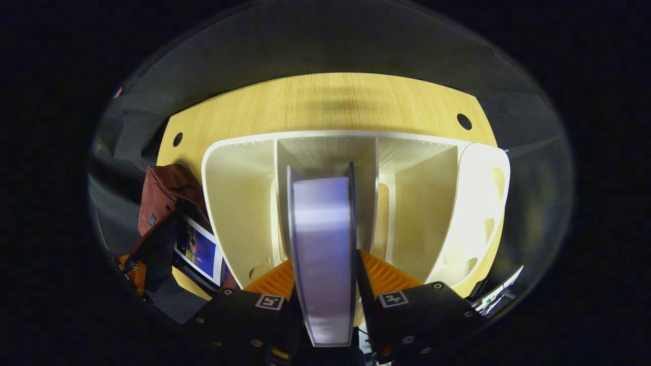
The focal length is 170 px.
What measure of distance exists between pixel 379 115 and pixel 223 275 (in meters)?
0.509

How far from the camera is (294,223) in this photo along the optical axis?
0.098 metres

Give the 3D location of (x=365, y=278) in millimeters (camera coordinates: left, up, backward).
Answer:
(-29, -59, -96)

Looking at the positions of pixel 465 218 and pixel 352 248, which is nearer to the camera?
pixel 352 248

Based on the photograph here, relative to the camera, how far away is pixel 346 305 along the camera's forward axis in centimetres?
9.2

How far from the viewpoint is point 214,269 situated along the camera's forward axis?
0.294 meters

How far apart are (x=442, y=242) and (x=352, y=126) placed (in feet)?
0.853

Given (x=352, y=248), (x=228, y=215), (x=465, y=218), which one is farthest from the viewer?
(x=465, y=218)

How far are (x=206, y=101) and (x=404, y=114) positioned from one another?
531 millimetres

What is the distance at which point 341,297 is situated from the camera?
0.304ft

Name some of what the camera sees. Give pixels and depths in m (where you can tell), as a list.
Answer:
- colourful book (200,250): 0.296 m
- schoolbag (163,195)

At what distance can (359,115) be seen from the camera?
279 millimetres

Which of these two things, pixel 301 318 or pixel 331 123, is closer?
pixel 301 318

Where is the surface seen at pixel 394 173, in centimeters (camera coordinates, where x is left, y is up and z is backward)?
(-12.7, 5.2, -27.2)

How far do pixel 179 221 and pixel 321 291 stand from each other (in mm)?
398

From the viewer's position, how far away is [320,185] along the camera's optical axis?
0.100m

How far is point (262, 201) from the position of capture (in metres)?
0.281

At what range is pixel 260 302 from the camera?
0.065m
